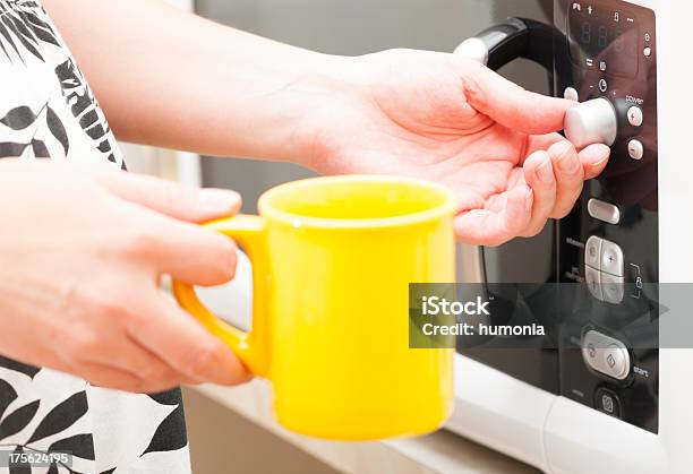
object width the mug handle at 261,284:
3.9 cm
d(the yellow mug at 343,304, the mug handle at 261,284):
4.4 cm
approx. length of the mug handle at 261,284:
6.6 cm
